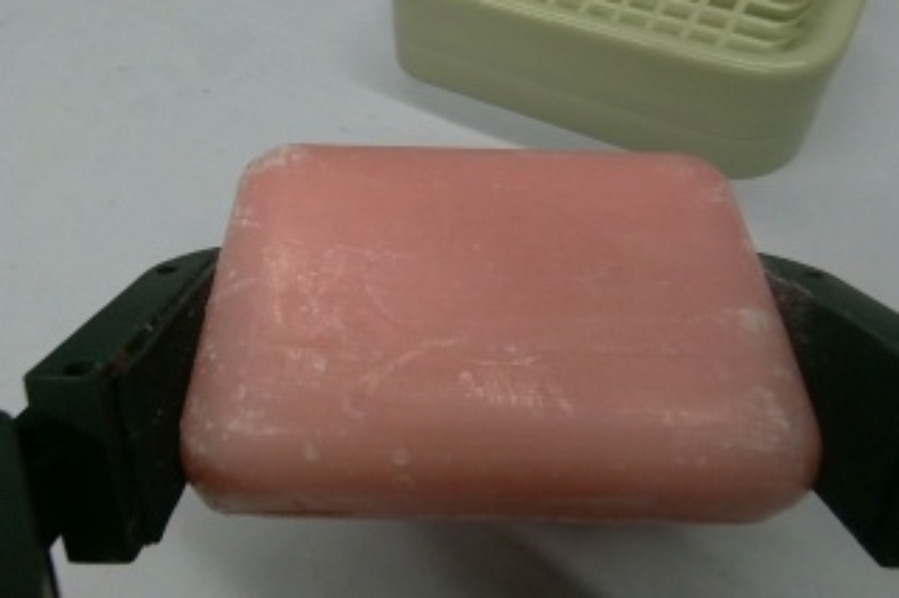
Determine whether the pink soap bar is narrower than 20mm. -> No.
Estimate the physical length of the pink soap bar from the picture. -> 70mm.
